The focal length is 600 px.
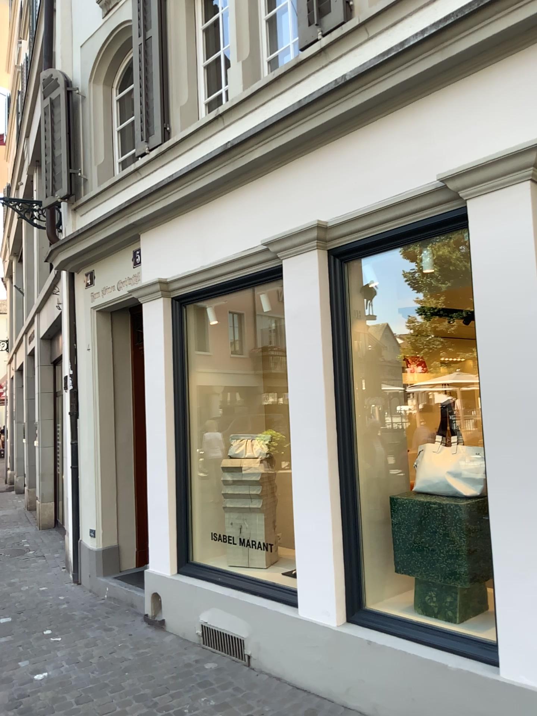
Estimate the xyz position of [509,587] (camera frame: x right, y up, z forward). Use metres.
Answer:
(1.05, -1.02, 2.61)

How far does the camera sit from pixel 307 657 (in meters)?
3.47

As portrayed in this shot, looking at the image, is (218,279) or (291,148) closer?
(291,148)

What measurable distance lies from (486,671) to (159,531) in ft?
9.22

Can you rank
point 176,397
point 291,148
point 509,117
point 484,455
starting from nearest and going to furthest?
point 509,117, point 484,455, point 291,148, point 176,397

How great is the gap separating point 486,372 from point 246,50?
308 cm

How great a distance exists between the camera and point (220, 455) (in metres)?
4.81

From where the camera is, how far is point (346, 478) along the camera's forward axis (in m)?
3.55

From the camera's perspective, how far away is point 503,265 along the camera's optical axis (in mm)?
2678

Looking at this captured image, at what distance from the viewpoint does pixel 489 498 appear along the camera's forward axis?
2738mm

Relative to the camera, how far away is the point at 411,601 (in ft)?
11.1

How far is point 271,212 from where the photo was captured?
12.7 ft

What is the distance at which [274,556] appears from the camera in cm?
437

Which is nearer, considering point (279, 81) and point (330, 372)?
point (330, 372)

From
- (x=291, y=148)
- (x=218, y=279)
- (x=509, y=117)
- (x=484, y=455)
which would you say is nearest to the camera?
(x=509, y=117)

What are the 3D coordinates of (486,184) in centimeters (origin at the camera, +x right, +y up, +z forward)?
(100, 79, 274)

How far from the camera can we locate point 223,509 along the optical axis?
185 inches

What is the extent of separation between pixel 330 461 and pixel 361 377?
580 mm

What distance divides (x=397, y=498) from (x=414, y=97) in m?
2.22

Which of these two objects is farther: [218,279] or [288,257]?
[218,279]

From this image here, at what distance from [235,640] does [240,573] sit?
1.68 ft

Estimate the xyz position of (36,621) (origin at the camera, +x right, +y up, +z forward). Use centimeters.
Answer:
(-190, -215, 484)

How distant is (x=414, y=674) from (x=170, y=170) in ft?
11.8
